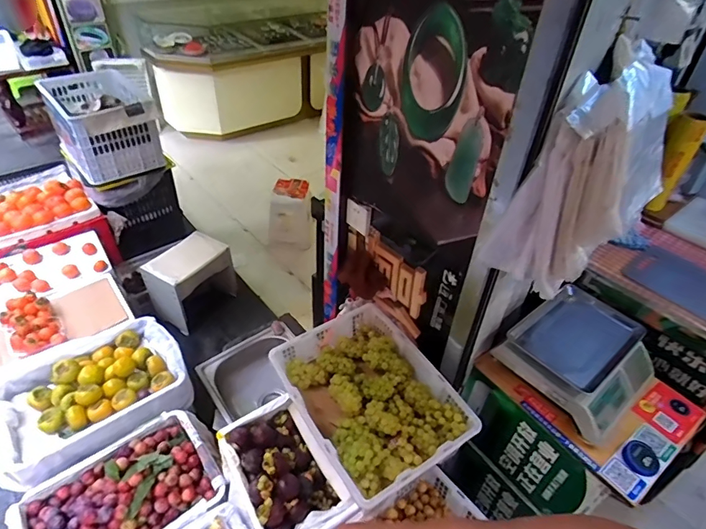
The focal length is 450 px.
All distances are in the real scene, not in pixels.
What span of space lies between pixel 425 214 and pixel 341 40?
0.457m

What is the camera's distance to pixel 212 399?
1.550m

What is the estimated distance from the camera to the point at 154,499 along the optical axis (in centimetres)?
117.0

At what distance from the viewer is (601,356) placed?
1.197 m

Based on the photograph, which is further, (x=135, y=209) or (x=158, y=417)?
(x=135, y=209)

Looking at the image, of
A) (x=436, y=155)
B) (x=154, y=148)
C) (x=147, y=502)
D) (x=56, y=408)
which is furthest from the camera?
(x=154, y=148)

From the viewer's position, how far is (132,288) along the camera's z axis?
2244 mm

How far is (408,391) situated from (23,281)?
1.563 m

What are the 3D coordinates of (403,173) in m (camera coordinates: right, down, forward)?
(0.128, -0.231, 1.139)

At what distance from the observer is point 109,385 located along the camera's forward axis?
140.7 centimetres

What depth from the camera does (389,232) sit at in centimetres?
127.0

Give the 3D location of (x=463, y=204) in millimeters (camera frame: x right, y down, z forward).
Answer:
(242, -132, 989)

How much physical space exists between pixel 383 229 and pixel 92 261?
4.436ft

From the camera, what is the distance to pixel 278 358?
1231 mm

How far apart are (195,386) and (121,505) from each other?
17.64 inches

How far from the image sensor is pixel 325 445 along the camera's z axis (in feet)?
3.466

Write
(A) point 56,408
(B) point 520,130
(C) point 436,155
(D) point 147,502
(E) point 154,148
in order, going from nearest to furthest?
(B) point 520,130 → (C) point 436,155 → (D) point 147,502 → (A) point 56,408 → (E) point 154,148

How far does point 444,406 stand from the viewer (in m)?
1.133

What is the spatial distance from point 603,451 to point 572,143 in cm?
76.5

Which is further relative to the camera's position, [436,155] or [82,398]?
[82,398]

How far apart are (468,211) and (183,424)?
1040 millimetres

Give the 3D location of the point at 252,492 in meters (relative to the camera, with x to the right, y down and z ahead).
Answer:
(-0.248, 0.567, 1.118)

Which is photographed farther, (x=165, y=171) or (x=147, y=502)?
(x=165, y=171)
